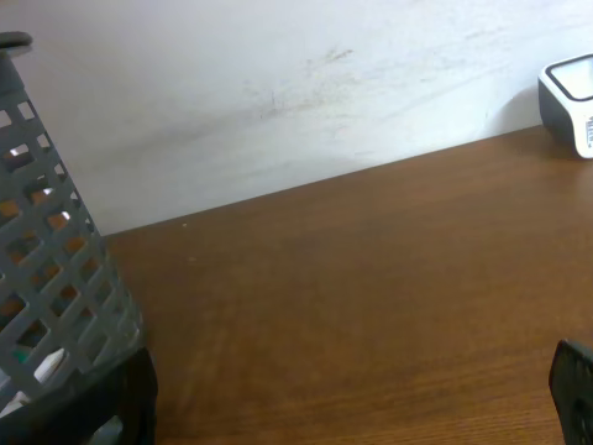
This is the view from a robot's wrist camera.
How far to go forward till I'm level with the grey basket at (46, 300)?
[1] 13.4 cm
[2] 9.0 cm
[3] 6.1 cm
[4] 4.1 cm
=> 1
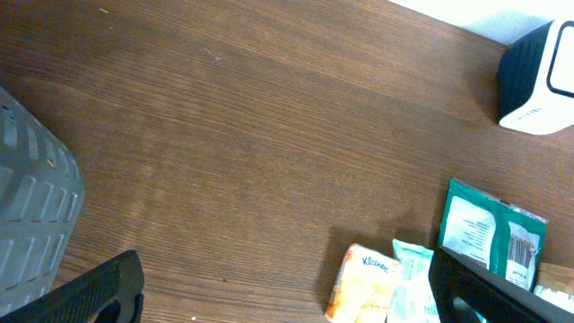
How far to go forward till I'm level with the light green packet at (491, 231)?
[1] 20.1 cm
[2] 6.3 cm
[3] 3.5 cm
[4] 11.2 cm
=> 1
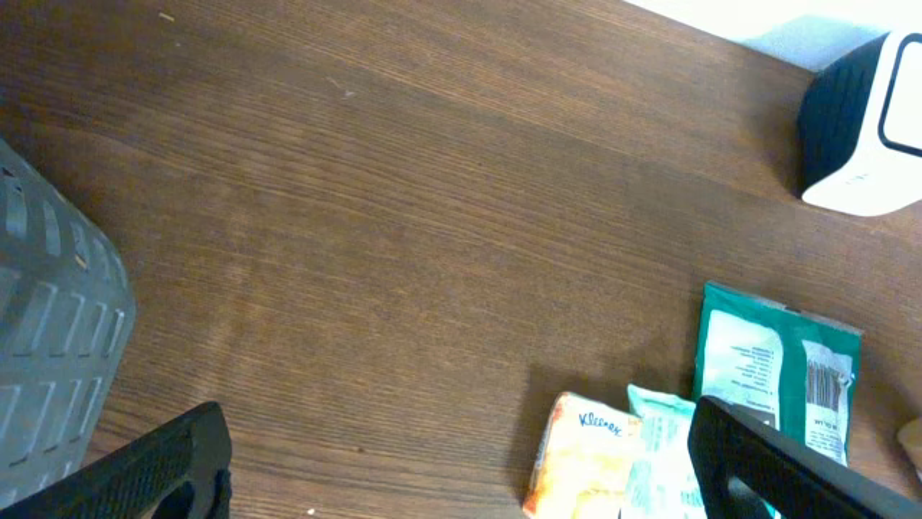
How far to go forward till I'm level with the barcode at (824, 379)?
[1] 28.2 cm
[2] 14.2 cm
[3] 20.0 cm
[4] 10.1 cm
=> 3
